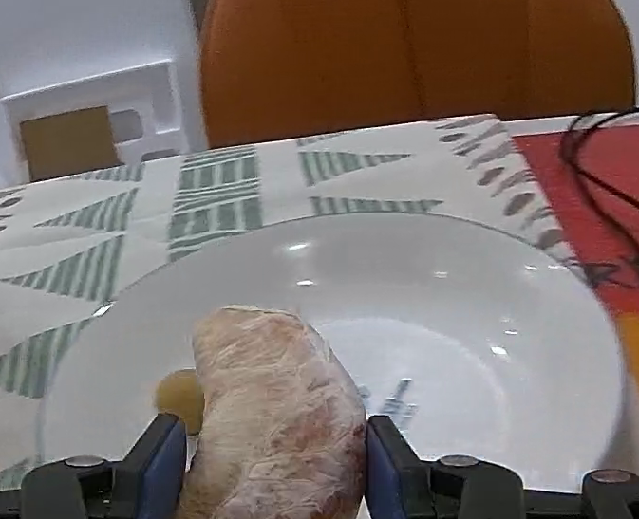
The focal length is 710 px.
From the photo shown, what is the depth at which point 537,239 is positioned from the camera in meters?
0.327

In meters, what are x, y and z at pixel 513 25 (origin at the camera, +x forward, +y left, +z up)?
(0.752, -0.221, 0.264)

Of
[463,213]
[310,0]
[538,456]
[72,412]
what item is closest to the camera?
[538,456]

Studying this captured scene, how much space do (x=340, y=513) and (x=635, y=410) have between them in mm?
152

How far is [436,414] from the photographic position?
0.848ft

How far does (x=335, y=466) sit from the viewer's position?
0.124 metres

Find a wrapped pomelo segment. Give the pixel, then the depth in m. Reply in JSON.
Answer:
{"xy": [272, 470], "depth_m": 0.122}

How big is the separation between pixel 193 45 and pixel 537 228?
4.873 feet

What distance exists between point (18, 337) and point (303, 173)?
0.220 meters

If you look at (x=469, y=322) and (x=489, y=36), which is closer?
(x=469, y=322)

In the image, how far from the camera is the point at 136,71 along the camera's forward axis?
166.5cm

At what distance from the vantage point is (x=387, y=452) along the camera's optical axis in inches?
4.56

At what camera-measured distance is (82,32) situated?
163.4cm

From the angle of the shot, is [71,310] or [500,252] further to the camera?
[71,310]

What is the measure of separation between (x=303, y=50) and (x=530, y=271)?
0.510 metres

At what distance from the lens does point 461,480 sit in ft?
0.319

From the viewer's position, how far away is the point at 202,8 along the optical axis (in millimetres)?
1620

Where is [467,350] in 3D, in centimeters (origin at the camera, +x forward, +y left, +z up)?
(28.0, -6.0, -3.6)
